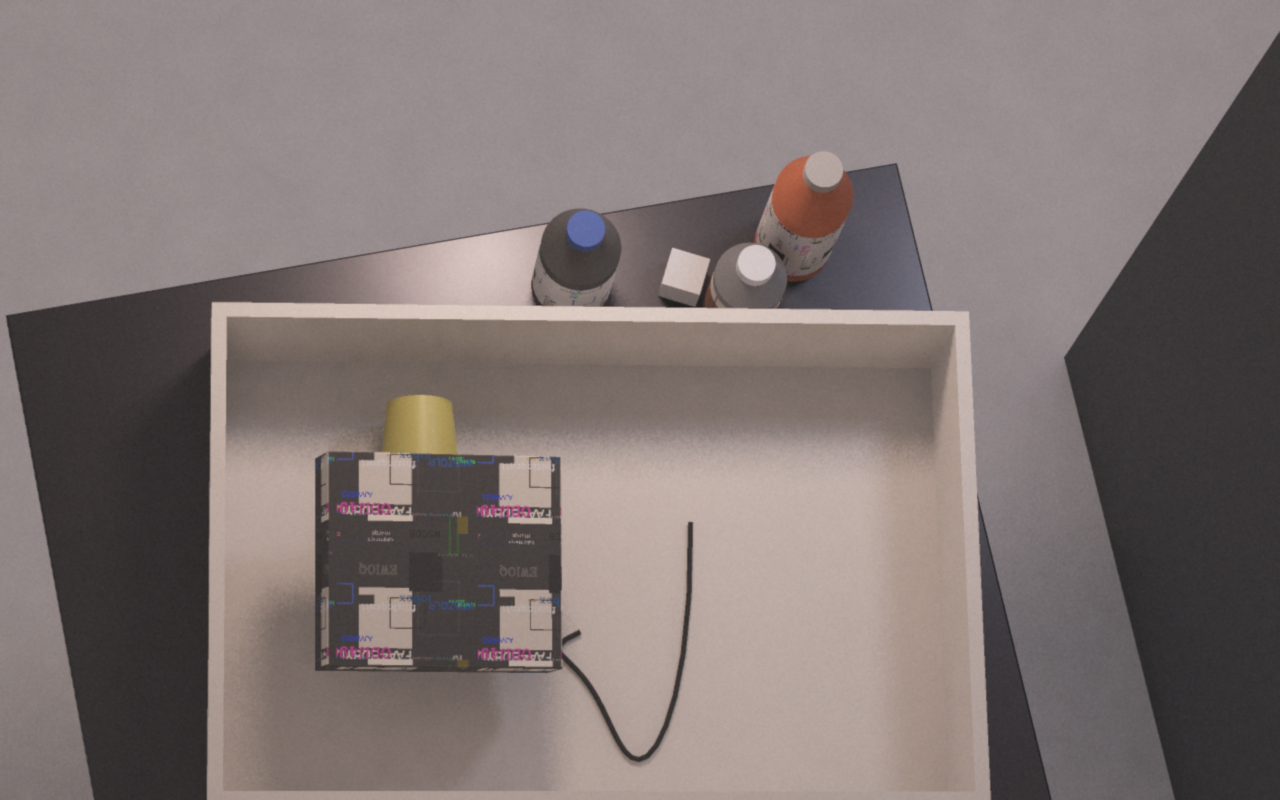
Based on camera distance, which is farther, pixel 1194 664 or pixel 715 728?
pixel 1194 664

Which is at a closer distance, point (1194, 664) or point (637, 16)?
point (1194, 664)

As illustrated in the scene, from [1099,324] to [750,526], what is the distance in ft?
2.708

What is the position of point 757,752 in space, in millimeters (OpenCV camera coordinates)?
(94, 281, 3409)

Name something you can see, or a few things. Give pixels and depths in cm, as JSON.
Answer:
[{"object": "block", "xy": [683, 277], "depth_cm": 348.7}, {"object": "box", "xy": [438, 563], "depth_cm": 330.4}]

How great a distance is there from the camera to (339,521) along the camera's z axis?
3.287 meters

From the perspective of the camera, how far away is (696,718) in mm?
3412

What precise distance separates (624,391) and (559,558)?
207 millimetres

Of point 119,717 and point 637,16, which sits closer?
point 119,717

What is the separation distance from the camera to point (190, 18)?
4.348 m

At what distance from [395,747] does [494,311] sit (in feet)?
1.158

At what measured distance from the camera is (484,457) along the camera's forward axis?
3325 mm

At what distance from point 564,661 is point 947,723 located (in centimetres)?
31.0

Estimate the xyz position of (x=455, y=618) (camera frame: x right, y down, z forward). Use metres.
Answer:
(-0.142, 0.169, 3.302)

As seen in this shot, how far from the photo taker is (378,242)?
4300mm

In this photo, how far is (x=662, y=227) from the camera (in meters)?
3.531

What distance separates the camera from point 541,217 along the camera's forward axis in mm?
4325

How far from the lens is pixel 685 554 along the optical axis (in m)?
3.450
